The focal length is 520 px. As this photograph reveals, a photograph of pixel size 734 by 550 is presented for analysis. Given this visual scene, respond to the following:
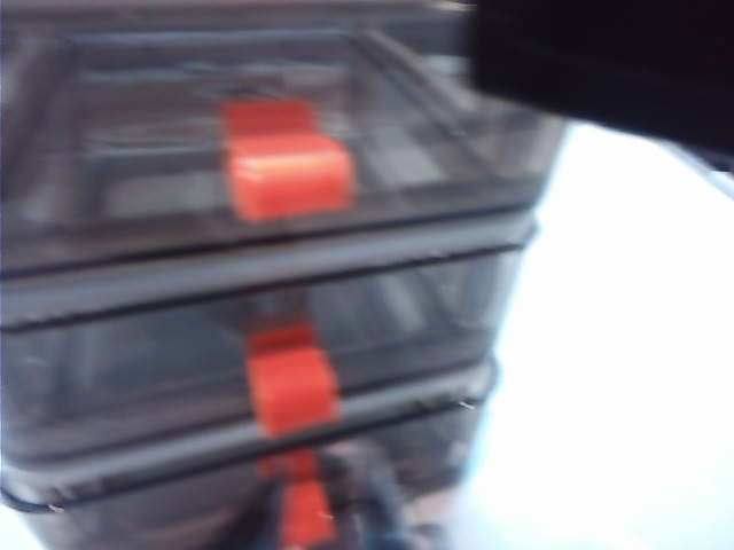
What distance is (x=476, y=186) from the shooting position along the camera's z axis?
0.374ft

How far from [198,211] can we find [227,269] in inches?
0.53

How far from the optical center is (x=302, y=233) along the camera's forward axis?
0.340 ft

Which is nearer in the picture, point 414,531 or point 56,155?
point 56,155

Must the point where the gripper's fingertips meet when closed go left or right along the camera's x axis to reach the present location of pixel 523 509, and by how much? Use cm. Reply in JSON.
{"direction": "right", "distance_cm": 5.9}

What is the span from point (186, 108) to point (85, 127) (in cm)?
1.6

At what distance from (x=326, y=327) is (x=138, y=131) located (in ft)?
0.188

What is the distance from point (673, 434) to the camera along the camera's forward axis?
0.205m

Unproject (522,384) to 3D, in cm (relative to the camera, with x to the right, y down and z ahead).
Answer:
(6.2, 4.6, 22.3)

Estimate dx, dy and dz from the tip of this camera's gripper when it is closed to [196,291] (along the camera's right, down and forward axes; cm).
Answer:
(-2.7, -3.5, 1.1)

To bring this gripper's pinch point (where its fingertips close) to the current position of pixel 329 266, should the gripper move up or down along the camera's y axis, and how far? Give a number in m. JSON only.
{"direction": "up", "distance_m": 0.040}

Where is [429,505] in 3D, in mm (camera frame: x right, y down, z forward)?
(18, 78, 176)

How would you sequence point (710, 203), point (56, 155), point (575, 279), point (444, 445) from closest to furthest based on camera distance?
point (56, 155)
point (444, 445)
point (575, 279)
point (710, 203)

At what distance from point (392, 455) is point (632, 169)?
1.134 feet

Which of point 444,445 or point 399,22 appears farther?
point 444,445

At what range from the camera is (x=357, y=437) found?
14.8 centimetres

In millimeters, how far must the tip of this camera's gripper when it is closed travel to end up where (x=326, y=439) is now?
50

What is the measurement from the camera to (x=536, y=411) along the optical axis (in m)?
0.211

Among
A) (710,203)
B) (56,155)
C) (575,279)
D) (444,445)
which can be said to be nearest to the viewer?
(56,155)

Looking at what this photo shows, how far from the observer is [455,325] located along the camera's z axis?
138mm

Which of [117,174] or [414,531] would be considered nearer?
[117,174]

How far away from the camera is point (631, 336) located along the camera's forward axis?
251mm

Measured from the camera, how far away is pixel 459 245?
0.397 ft

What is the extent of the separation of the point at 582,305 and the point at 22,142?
0.814 ft

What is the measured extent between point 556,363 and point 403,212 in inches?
6.04

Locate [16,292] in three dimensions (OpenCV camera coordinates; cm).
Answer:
(-6.8, 0.3, 9.9)

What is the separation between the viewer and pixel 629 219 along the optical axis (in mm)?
344
